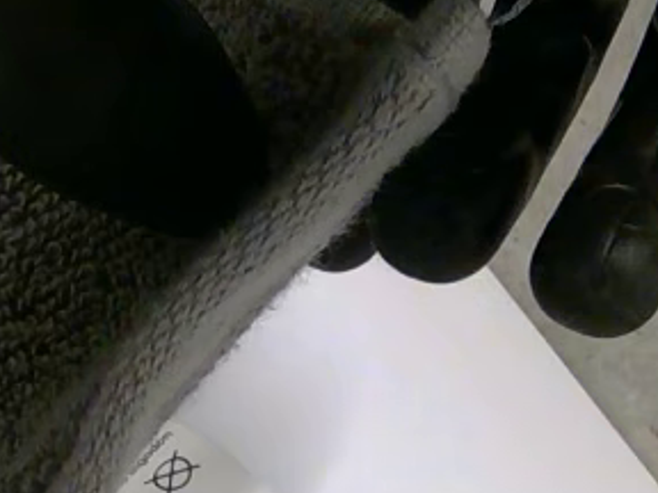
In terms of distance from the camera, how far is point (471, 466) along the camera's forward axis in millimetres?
378

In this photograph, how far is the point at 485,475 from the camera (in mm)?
380

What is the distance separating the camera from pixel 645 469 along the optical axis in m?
0.525

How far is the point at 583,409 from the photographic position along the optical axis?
513 millimetres

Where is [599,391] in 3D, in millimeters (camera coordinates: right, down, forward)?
(161, 87, 533)

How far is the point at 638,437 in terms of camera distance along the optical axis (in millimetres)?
530

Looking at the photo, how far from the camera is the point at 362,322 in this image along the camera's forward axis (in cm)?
39.0

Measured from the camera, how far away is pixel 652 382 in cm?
52.1

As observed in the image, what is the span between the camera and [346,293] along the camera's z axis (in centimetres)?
39.6

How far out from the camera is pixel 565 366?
0.534 m

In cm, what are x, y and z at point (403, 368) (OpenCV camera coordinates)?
(3.2, 5.4, 39.0)
